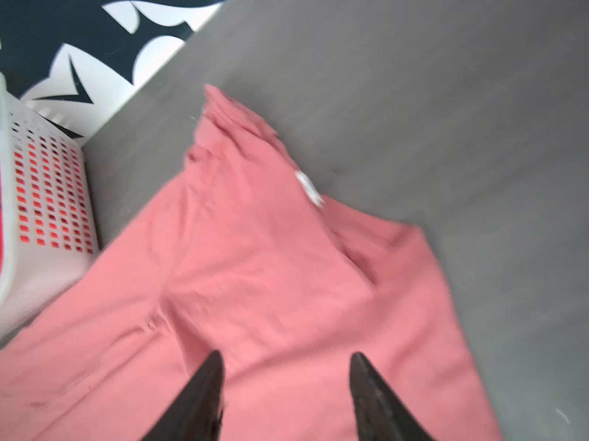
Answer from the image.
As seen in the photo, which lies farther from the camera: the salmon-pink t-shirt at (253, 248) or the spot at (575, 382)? salmon-pink t-shirt at (253, 248)
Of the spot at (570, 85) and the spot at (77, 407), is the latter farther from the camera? yes
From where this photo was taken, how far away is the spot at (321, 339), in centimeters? 20.4
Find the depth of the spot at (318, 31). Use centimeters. 25.4
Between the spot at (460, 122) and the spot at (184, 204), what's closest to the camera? spot at (460, 122)
